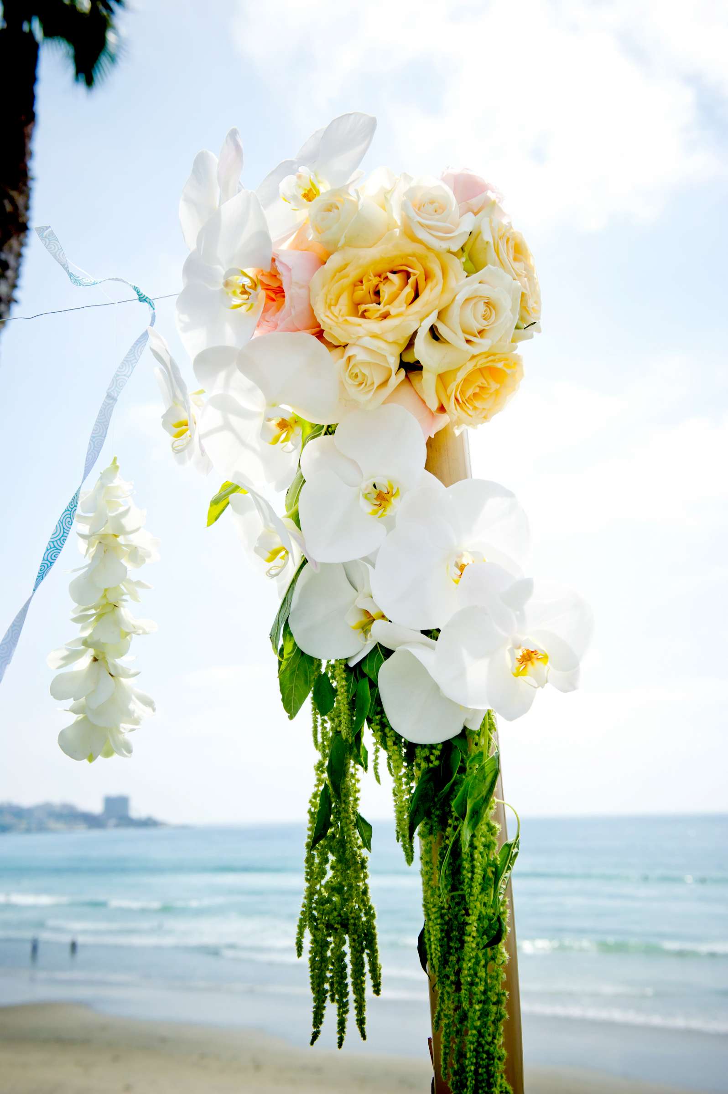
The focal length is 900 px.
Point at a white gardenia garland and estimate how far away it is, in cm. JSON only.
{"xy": [105, 622], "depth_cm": 71.8}
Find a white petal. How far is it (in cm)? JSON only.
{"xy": [294, 374], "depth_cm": 55.8}
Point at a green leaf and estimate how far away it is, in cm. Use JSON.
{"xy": [294, 674], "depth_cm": 60.0}
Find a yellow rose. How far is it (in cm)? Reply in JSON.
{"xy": [382, 290], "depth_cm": 56.7}
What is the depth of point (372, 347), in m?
0.56
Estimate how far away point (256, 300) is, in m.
0.59
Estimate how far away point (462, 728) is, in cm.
57.7
